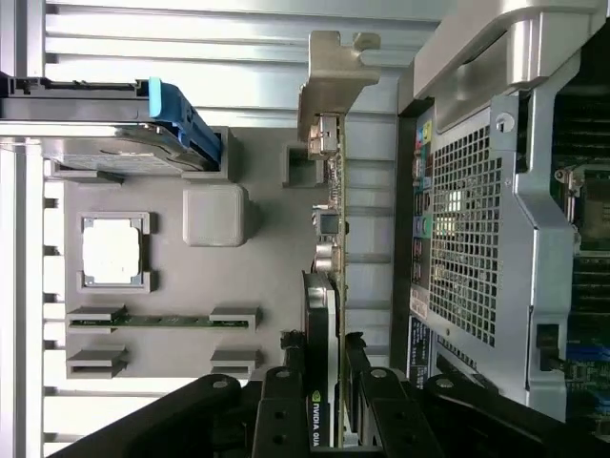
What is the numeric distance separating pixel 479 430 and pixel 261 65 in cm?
30.3

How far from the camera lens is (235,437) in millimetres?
96

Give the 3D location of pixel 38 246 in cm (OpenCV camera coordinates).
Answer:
(-22.5, 1.1, 31.4)

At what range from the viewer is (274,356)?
316 millimetres

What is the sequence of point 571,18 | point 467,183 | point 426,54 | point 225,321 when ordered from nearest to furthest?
point 571,18
point 467,183
point 426,54
point 225,321

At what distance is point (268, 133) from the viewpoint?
30.9cm

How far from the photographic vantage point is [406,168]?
0.987 feet

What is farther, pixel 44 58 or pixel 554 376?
pixel 44 58

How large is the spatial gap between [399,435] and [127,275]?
0.888 ft

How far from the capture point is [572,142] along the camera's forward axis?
0.993 feet

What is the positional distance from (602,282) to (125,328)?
1.264ft

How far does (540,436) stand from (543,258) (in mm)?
94

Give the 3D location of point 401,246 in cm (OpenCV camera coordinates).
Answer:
(7.9, 1.1, 30.3)

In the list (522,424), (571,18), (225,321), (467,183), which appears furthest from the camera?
(225,321)

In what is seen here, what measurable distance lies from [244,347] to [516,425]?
0.258 meters

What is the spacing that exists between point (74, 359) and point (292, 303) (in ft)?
0.573

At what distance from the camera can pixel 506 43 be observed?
16.5cm

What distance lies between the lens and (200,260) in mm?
311

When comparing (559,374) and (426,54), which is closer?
(559,374)

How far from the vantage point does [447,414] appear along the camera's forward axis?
96mm

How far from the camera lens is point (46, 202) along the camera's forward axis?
31.4cm

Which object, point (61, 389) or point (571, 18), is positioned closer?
point (571, 18)

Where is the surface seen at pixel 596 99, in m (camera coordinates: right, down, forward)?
(0.238, -0.109, 0.302)
